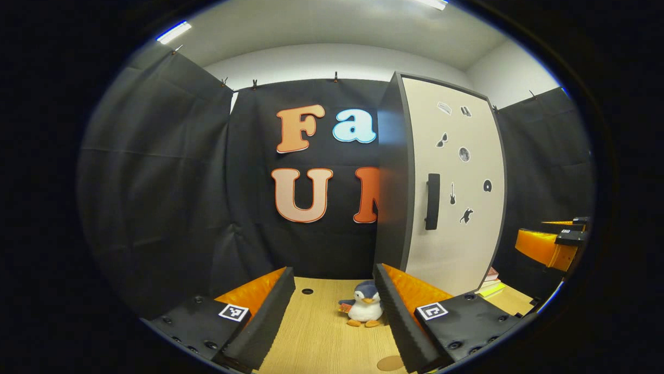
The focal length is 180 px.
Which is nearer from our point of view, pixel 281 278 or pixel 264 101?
pixel 281 278

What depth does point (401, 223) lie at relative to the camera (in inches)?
17.41

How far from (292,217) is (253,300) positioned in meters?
0.864

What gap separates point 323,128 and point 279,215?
0.608m

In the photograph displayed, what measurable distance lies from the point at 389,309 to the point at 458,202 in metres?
0.405

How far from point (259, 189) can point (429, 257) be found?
0.900m

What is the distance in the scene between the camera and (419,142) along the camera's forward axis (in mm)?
391

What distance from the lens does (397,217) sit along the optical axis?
0.484 meters

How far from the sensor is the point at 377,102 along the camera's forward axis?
95.2 centimetres

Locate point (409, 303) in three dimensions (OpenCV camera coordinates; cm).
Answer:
(4.6, 8.0, 7.6)

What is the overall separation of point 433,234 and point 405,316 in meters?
0.390

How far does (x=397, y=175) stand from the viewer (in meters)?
0.500

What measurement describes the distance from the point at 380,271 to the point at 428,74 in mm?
1547

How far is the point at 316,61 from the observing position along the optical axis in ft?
3.165

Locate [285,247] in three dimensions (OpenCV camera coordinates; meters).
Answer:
(-0.272, 0.396, 0.934)

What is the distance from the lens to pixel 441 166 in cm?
37.6

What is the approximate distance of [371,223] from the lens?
898 millimetres

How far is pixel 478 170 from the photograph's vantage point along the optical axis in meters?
0.354

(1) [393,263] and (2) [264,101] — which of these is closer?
(1) [393,263]

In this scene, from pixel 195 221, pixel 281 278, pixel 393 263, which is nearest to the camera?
pixel 281 278

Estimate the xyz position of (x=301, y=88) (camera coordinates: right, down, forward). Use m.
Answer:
(-0.206, -0.730, 0.962)

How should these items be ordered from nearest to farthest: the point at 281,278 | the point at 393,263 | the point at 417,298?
the point at 417,298 → the point at 281,278 → the point at 393,263

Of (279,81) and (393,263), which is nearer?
(393,263)
